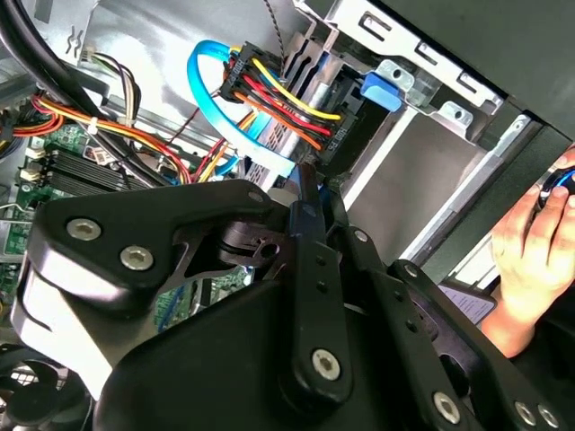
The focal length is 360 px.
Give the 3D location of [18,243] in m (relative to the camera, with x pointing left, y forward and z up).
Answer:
(0.243, 0.319, -0.028)

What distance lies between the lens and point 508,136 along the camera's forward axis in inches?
6.08

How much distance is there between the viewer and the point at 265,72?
14.4cm

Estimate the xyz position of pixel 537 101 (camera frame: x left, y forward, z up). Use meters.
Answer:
(-0.101, 0.142, 0.045)

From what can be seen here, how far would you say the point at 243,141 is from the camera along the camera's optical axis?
0.506 feet

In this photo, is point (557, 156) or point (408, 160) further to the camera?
point (408, 160)

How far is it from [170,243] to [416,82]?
0.411 feet

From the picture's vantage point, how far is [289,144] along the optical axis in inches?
6.53

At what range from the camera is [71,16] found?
0.20m

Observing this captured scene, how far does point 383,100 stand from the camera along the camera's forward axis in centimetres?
14.5

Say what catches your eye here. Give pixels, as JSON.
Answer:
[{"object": "light-blue flat cable", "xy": [199, 91]}]

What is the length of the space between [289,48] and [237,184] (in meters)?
0.19

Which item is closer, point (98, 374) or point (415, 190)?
point (98, 374)

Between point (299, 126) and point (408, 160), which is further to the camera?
point (408, 160)

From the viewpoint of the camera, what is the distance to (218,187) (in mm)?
106

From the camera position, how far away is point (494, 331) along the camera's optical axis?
0.48m

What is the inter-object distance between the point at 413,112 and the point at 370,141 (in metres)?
0.02

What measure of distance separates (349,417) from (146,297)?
44 millimetres
